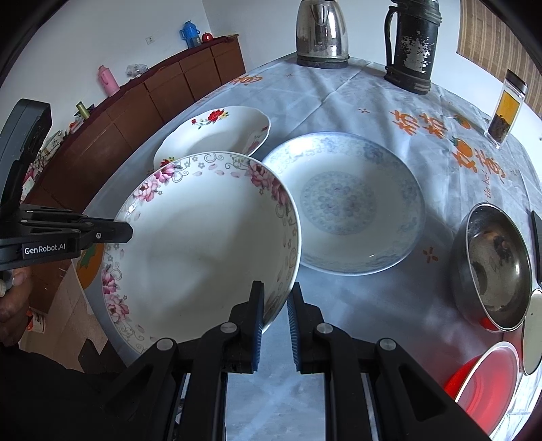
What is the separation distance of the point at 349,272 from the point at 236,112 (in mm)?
299

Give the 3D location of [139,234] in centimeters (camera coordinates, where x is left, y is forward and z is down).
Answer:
(12.8, 17.0, 0.1)

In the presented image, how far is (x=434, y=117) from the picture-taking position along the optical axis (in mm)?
292

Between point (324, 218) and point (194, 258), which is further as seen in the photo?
point (324, 218)

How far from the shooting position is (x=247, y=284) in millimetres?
144

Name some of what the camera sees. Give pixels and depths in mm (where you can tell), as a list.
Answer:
- red-rimmed dish (488,377)
- steel bowl (491,268)
- dark thermos (412,44)
- spice jar (506,109)
- wooden sideboard (136,112): 1277 mm
- blue-patterned plate (346,204): 210 mm

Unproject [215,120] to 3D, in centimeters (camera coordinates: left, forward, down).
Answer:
(9.8, 30.6, -19.0)

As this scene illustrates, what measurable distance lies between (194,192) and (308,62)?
21.66 inches

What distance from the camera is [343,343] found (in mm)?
65

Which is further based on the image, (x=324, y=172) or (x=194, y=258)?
(x=324, y=172)

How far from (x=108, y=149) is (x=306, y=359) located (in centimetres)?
198.2

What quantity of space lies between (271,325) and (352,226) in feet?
0.398

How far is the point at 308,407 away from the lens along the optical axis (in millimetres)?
128

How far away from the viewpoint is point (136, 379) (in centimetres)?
4.6

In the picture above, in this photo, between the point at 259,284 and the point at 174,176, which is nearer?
the point at 259,284

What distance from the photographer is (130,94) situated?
1.132 meters

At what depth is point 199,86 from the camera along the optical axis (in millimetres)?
1643

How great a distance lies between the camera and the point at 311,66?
0.447 meters
